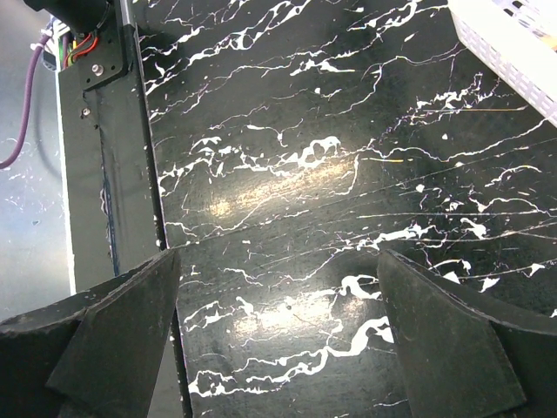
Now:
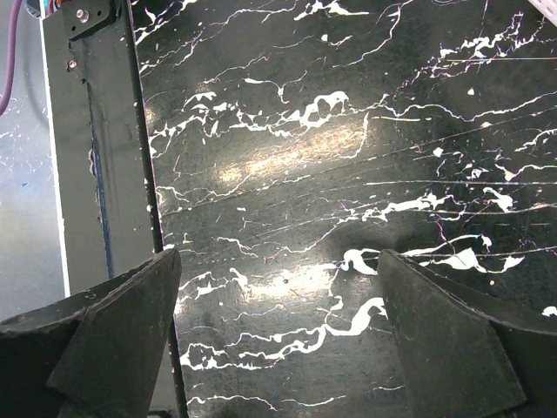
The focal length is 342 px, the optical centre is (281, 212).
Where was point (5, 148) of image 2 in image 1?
[16, 188]
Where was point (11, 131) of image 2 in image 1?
[24, 172]
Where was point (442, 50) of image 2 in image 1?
[418, 102]
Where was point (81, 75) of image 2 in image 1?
[94, 121]
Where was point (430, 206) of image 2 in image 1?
[416, 235]
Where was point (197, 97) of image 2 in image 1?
[204, 141]
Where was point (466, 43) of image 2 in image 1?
[438, 97]
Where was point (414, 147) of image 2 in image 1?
[399, 184]
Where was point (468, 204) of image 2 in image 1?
[449, 232]
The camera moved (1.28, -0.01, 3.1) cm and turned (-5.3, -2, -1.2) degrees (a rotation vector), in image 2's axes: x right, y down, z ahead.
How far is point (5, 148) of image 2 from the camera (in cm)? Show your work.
Same point in image 1: (16, 188)
Lens distortion: small
Without the rotation = (16, 188) rotated by (5.3, 2, 1.2) degrees = (33, 152)
Shift in x = 33 - 5 = 28 px
Pixels from centre = 33 - 281 = -248 px
Depth = (focal length · move right - pixels from centre · move ahead) / shift = (342 · 1.28 - (-248) · 3.1) / 28 = (437.76 - (-768.8)) / 28 = 1206.56 / 28 = 43.1 cm
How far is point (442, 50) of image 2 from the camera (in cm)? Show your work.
Same point in image 1: (418, 102)
Lens distortion: small
Without the rotation = (418, 102) rotated by (5.3, 2, 1.2) degrees = (440, 67)
Shift in y = 67 - 50 = 17 px
Pixels from centre = 67 - 212 = -145 px
Depth = (focal length · move down - pixels from centre · move ahead) / shift = (342 · (-0.01) - (-145) · 3.1) / 17 = (-3.42 - (-449.5)) / 17 = 446.08 / 17 = 26.2 cm
